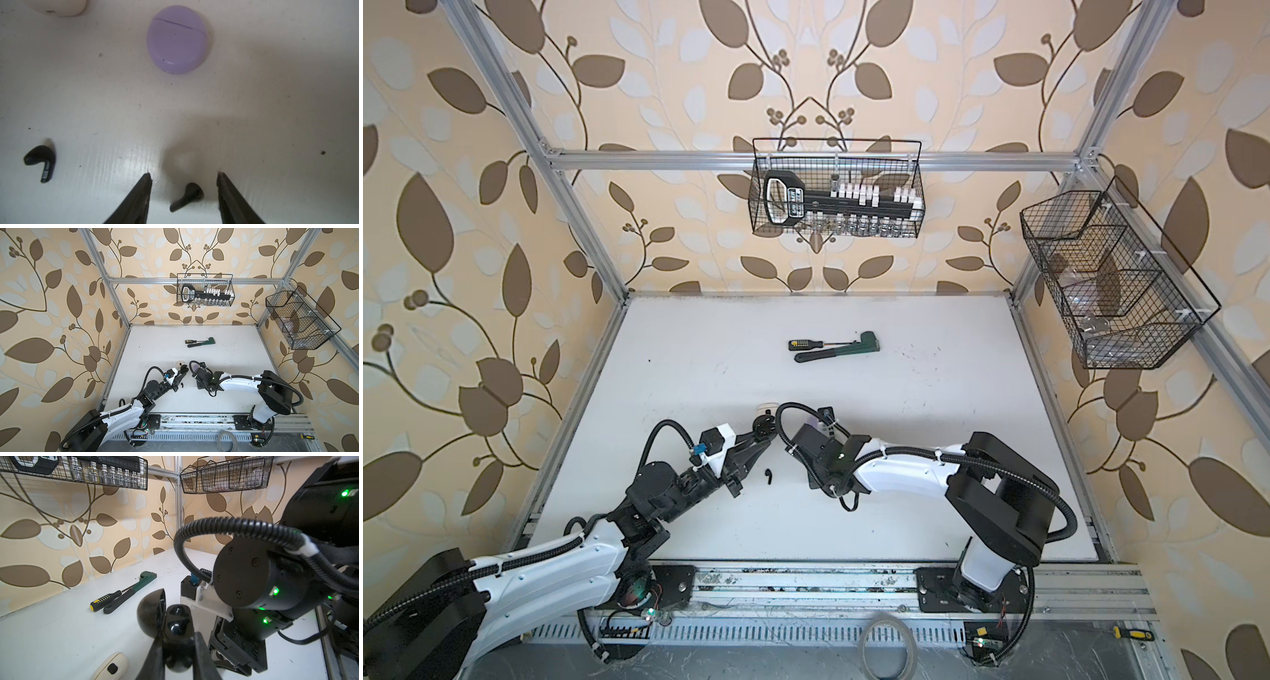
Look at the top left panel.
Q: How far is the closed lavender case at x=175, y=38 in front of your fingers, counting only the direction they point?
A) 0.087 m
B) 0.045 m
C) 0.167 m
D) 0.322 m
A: B) 0.045 m
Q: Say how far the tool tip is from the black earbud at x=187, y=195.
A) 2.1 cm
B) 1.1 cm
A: A) 2.1 cm
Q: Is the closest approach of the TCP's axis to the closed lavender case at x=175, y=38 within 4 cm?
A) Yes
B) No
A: B) No
